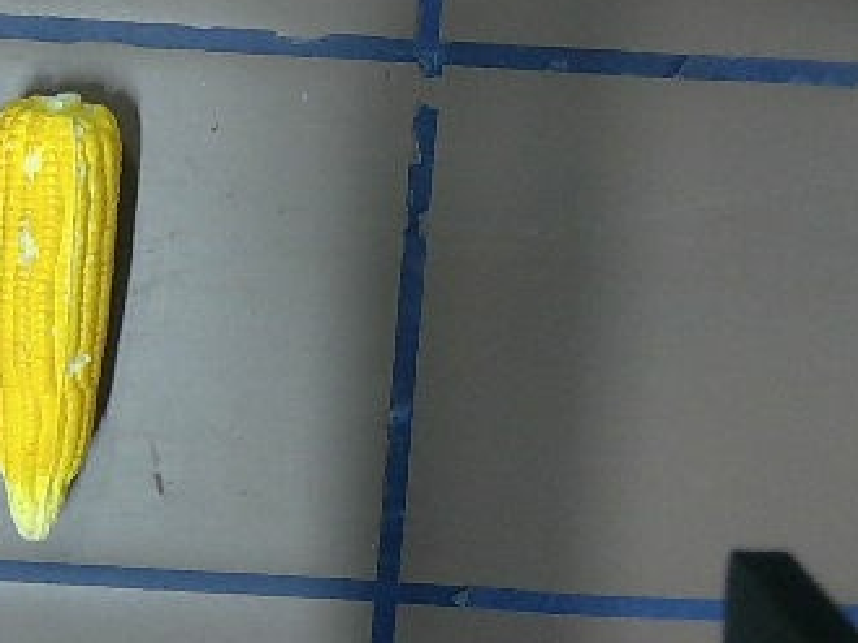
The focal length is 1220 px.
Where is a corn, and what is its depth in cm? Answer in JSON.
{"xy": [53, 162], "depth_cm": 44.0}
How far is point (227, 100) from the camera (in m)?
0.486
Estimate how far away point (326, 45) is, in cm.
48.1
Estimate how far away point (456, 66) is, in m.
0.482
